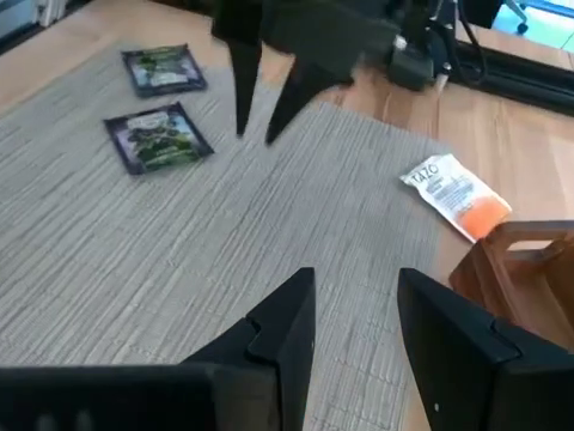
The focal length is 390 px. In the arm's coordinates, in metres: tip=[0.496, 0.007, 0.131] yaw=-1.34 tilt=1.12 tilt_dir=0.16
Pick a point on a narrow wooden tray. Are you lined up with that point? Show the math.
Narrow wooden tray: at (543, 287)
Where the gripper would land if lowered vertically: (310, 420)
Gap right in the image ≈ 0.164 m
Gap up in the image ≈ 0.092 m
Image right, in the arm's axes = (cos(yaw), sin(yaw)) = (cos(-1.34), sin(-1.34)) = (0.229, -0.973)
Image up, in the arm's axes = (-sin(yaw), cos(yaw)) = (0.973, 0.229)
Move = gap right × image right + gap up × image up = 0.164 × (0.229, -0.973) + 0.092 × (0.973, 0.229) = (0.127, -0.139) m
Target = tip + move = (0.496, 0.007) + (0.127, -0.139) = (0.623, -0.132) m
Length of the move = √(0.127² + (-0.139)²) = 0.188 m
Lined up (within 0.02 m)? 0.188 ≥ 0.02, so no
